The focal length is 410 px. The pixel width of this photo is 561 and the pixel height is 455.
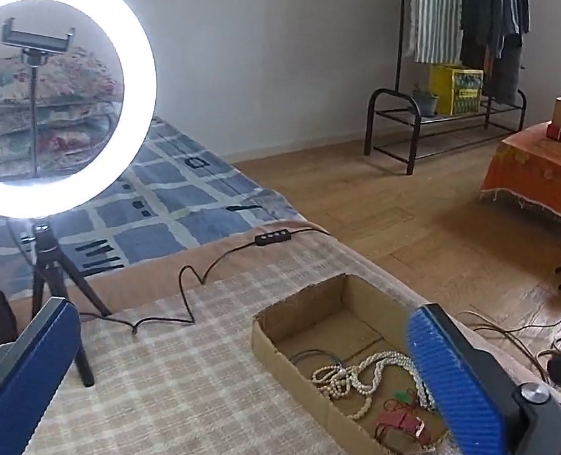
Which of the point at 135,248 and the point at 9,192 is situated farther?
the point at 135,248

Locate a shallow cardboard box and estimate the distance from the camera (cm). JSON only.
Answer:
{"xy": [321, 410], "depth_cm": 40.3}

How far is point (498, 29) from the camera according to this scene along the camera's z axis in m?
1.866

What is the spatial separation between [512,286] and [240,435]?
1128mm

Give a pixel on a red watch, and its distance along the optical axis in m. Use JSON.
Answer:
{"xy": [401, 424], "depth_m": 0.357}

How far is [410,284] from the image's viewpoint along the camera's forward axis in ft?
3.968

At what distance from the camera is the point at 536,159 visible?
1.466m

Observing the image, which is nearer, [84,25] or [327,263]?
[84,25]

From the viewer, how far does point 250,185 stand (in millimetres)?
1018

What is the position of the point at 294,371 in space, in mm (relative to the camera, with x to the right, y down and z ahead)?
(17, 155, 422)

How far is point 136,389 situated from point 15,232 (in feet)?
1.727

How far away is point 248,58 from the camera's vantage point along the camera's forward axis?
1.792 metres

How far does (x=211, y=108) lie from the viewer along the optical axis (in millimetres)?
1804

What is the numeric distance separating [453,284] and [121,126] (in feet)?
3.678

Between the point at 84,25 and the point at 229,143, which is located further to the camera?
the point at 229,143

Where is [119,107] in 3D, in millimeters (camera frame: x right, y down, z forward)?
(-162, -120, 378)

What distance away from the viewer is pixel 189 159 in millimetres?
1172

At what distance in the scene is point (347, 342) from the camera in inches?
20.90

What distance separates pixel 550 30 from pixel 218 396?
10.854 feet
